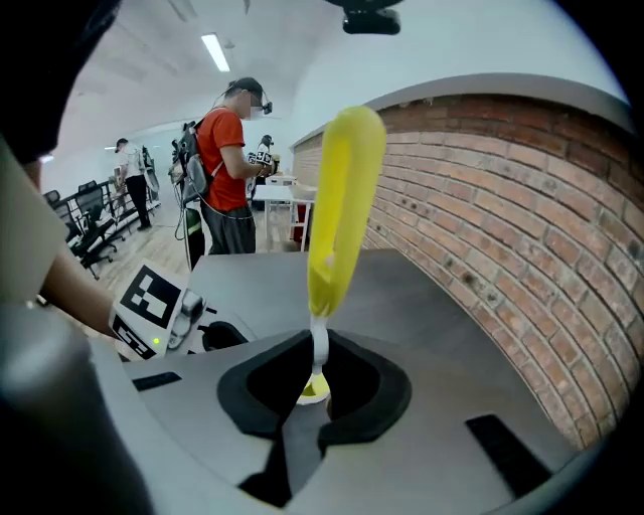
**is the spot at pixel 416,217 nearer to camera compared to the spot at pixel 399,328
Return a boolean.**
false

**Tell me: the spot at pixel 277,224 or the spot at pixel 319,355, which is nearer the camera?**
The spot at pixel 319,355 is the nearer one.

**Judging from the image, how far is the spot at pixel 416,217 from the spot at pixel 319,355?**
I'd say 0.659 m.

